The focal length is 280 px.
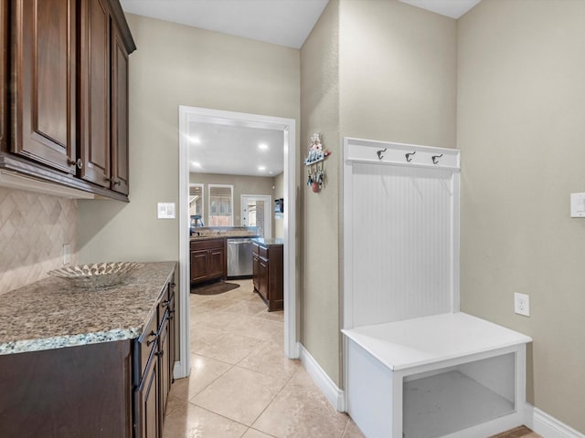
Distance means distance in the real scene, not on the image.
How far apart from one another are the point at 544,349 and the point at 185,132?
2.76 m

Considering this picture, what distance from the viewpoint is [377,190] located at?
1883 mm

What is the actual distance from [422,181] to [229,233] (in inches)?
205

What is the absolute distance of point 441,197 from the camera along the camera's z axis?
6.76ft

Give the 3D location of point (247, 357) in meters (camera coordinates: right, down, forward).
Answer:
(-0.41, 1.25, 2.47)

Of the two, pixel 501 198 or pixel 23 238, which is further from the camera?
pixel 501 198

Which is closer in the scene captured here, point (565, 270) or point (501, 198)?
point (565, 270)

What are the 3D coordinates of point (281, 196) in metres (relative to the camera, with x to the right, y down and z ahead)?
(-0.30, -0.64, 7.87)

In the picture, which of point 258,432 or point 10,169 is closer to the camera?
point 10,169

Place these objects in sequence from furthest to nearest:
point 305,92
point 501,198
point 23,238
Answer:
point 305,92
point 501,198
point 23,238

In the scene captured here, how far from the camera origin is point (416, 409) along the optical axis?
1608 mm

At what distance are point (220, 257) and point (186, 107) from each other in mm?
3824

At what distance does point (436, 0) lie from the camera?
1935mm

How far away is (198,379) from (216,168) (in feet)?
18.3

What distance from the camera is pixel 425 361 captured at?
1384 millimetres

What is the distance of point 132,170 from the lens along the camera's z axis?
2.07 meters

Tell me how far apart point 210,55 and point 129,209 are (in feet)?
4.57

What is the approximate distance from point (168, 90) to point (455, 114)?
2.22 metres

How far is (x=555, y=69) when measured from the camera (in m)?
1.52

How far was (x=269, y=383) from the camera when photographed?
2.08m

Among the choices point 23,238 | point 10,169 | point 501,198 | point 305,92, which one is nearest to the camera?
point 10,169

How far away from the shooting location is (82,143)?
1238 mm

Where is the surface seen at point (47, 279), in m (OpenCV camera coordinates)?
(-1.38, 0.34, 1.55)
